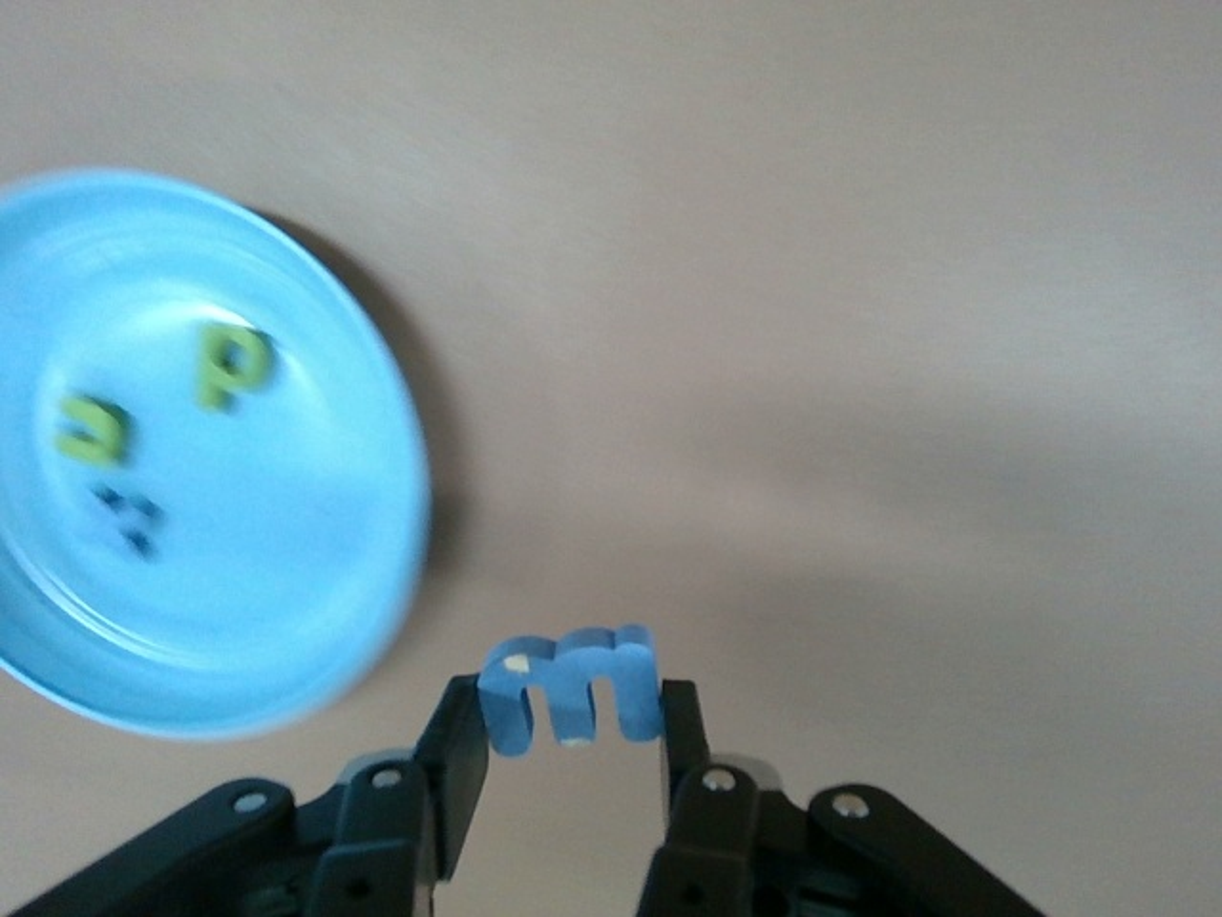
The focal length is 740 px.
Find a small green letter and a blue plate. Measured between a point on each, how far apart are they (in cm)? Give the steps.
Small green letter: pixel (235, 354), depth ≈ 26.5 cm
Blue plate: pixel (214, 472), depth ≈ 27.6 cm
Gap in the image plane ≈ 4.5 cm
Depth gap = 27.6 - 26.5 = 1.1 cm
Total distance = √(gap in the image plane² + depth gap²) = √(4.5² + 1.1²) = 4.6 cm
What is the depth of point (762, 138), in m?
0.243
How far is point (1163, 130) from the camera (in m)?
0.234
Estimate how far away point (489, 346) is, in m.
0.263
